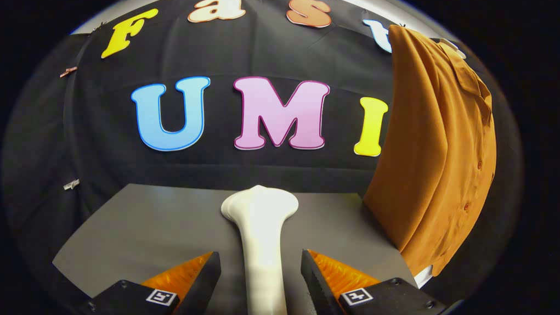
### which is deeper the spot at pixel <380, 208> or the spot at pixel <406, 223>
the spot at pixel <380, 208>

### Does the spot at pixel <299, 93> sit beyond the 39 inches mark from the camera? (Y/N)
N

### Distance of the spot at pixel <170, 117> from the lens?
23.6 inches

### Relative to the camera, is the spot at pixel <393, 190> farther off than the spot at pixel <371, 86>? (Y/N)
N

